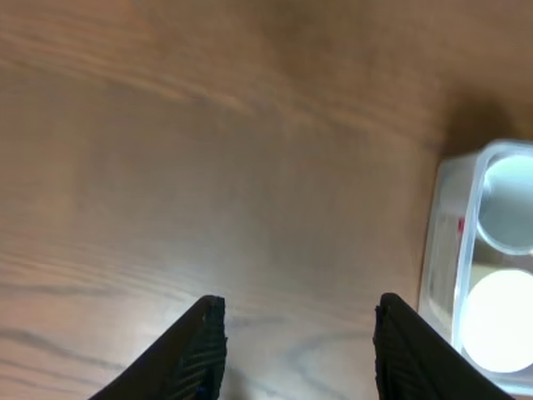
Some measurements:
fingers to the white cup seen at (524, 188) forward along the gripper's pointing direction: 9.4 in.
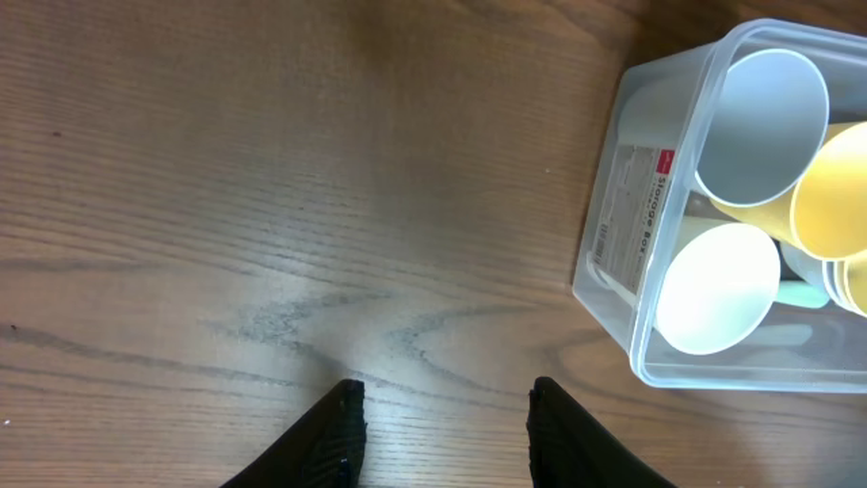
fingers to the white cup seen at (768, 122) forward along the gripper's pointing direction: 6.9 in.
